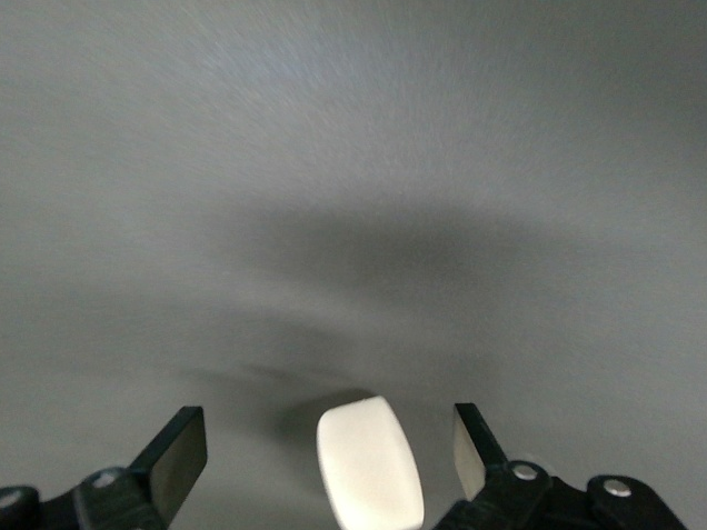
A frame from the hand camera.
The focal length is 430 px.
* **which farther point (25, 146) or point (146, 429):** point (146, 429)
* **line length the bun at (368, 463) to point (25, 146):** 0.19 m
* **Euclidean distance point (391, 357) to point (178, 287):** 0.10 m
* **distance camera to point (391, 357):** 0.20 m
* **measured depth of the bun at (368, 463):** 0.18 m
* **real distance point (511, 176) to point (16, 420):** 0.25 m
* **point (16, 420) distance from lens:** 0.20 m
